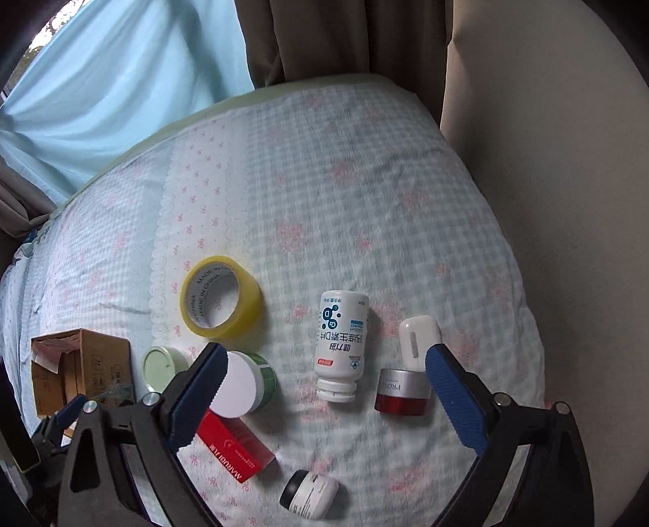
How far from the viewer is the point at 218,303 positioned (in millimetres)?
297

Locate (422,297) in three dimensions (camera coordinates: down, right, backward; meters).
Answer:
(0.022, 0.108, -0.261)

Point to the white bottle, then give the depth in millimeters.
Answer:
(340, 345), 219 millimeters

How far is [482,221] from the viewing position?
0.290 metres

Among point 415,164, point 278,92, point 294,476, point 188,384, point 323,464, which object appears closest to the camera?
point 188,384

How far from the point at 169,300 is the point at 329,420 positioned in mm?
269

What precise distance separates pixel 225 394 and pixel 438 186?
0.370 m

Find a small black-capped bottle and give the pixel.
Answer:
(310, 494)

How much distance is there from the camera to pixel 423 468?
194 mm

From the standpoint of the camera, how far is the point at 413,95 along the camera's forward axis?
41.7cm

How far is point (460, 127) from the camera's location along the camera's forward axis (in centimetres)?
47.9

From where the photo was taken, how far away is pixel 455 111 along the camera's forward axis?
18.23 inches

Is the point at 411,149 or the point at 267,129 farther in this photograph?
the point at 267,129

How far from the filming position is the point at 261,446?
0.744 ft

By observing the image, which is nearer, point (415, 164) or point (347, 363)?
point (347, 363)

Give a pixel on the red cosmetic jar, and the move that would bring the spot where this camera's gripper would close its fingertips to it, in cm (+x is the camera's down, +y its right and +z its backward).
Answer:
(401, 391), offset (6.5, 6.7, -6.8)

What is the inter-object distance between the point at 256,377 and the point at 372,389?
119mm

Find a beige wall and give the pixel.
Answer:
(568, 202)

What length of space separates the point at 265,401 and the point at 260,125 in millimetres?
450

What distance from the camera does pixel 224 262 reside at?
0.270 metres

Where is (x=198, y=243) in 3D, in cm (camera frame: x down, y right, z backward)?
(-4.9, -18.5, -32.8)
